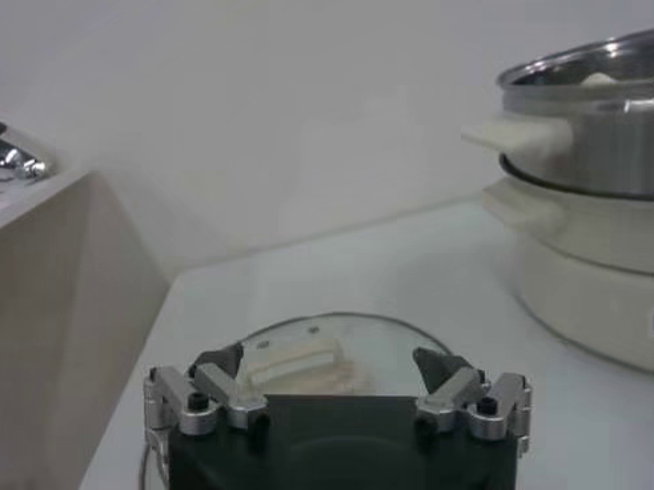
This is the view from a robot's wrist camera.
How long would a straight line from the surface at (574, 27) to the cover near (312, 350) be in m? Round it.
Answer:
about 0.60 m
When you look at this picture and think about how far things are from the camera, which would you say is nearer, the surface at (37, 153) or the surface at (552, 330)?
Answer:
the surface at (552, 330)
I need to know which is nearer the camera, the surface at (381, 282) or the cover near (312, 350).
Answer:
the cover near (312, 350)
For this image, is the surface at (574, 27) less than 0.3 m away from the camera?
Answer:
nope
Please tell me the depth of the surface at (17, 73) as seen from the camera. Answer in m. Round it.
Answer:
about 0.58 m
